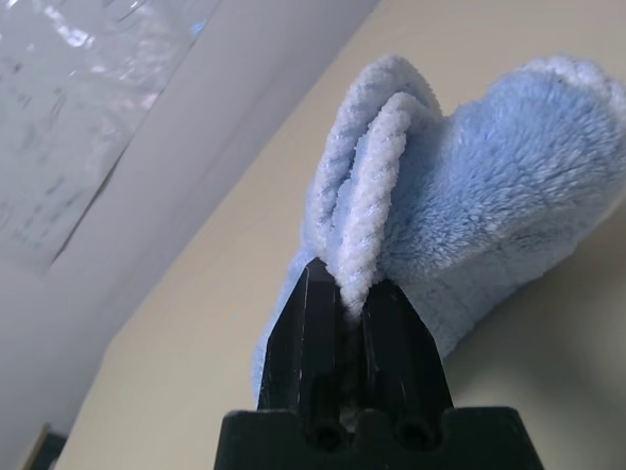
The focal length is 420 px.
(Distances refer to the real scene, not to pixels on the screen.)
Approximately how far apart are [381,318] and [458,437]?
1.28 inches

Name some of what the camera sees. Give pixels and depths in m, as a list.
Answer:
- folded light blue terry towel [507, 174]: 0.109 m

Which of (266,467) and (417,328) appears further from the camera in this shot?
(417,328)

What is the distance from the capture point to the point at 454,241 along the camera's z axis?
113mm

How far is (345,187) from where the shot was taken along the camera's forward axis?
11.4 centimetres

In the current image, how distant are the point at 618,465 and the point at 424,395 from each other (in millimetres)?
139

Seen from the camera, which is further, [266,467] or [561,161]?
[561,161]

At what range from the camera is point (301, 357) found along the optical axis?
81 mm

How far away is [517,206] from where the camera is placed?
0.110 m

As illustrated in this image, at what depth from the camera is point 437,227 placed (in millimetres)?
112

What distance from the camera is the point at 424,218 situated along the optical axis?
0.114 metres

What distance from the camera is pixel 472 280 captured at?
15.7 cm

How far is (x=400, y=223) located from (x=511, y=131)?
0.122 ft

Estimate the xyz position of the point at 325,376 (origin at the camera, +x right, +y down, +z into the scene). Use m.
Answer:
(0.002, 0.027, 0.080)

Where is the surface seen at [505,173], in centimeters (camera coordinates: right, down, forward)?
(4.9, -1.6, 11.0)

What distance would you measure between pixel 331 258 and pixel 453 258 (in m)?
0.034

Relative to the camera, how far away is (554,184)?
0.108 meters
